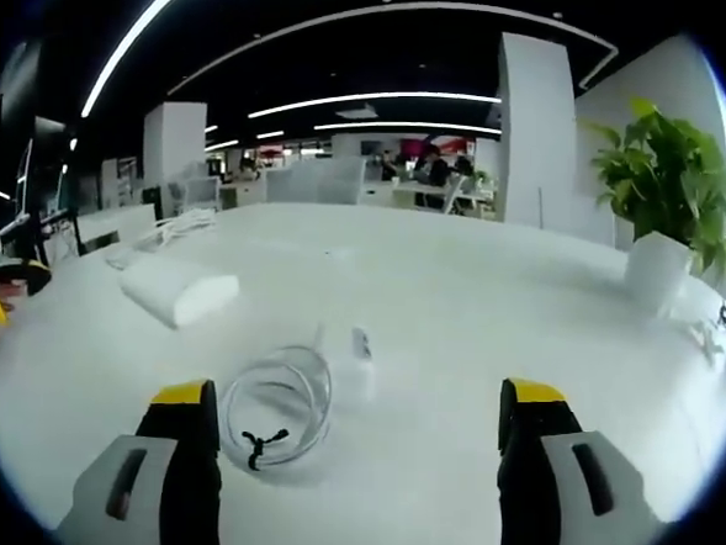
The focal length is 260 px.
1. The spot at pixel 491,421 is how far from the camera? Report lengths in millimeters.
131 mm or so.
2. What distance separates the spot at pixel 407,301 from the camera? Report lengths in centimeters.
That's 28.0 cm.
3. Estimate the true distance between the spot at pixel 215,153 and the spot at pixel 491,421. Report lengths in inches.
Best guess: 243.3 in.
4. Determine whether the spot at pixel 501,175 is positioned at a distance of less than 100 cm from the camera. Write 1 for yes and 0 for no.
0
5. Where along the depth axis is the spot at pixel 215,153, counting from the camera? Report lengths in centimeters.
Roughly 460.1 cm from the viewpoint.
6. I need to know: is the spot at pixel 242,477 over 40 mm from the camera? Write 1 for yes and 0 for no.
1
